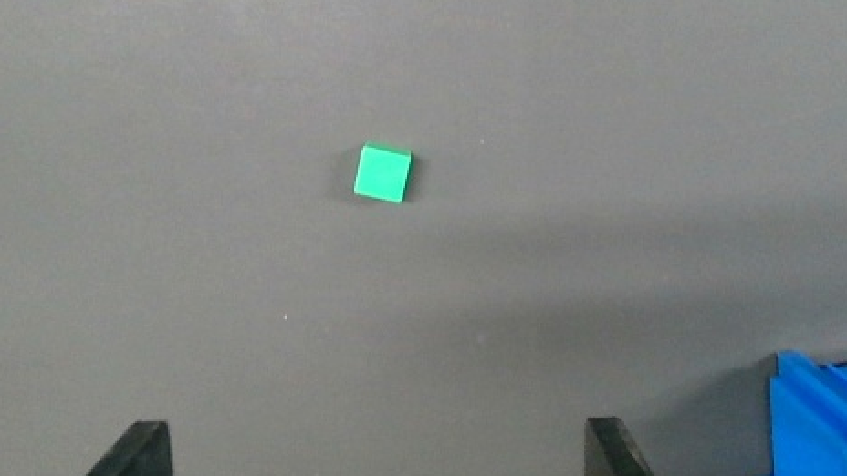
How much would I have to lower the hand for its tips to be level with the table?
roughly 16 inches
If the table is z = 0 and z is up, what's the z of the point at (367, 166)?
roughly 1 inch
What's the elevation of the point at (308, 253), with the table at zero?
roughly 0 inches
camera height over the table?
roughly 22 inches
